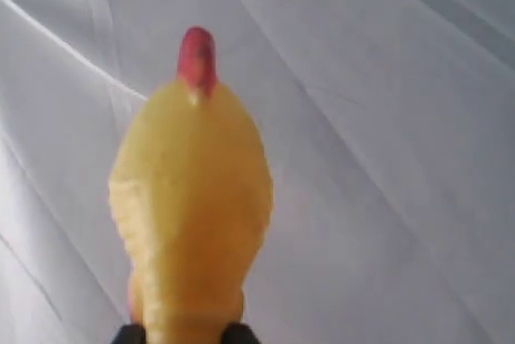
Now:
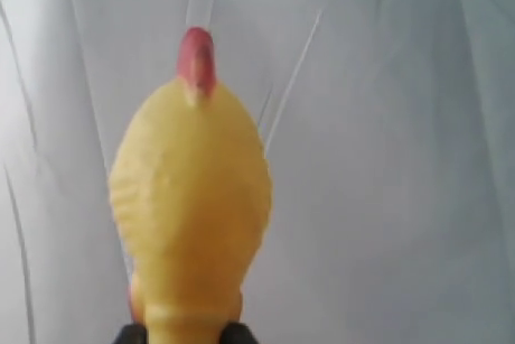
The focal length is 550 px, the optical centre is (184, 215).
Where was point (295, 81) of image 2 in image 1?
hidden
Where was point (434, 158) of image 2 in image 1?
[351, 209]
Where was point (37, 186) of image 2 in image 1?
out of view
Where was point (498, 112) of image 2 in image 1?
[378, 161]
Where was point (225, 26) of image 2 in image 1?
hidden
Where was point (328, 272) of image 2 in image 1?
[315, 320]
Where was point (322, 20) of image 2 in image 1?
hidden
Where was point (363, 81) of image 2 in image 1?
[278, 174]
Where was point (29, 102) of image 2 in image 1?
[41, 282]
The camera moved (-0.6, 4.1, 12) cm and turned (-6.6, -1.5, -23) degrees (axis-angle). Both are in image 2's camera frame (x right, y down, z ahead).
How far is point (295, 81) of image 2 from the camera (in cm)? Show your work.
In image 1: hidden, so can't triangulate
Estimated depth ≈ 42.1 cm
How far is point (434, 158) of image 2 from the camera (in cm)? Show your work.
In image 1: (351, 209)
Lens distortion: small
With the camera's turn undone = (351, 209) rotated by (6.6, 1.5, 23) degrees = (368, 216)
Shift in x = 368 − 434 = -66 px
Pixels from centre = 368 − 184 = 184 px
Depth = (focal length × move right − pixels from centre × move ahead) ÷ shift = (550 × (-0.6) − 184 × 12) ÷ (-66) = (-330 − 2208) ÷ (-66) = -2538 ÷ (-66) = 38.5 cm
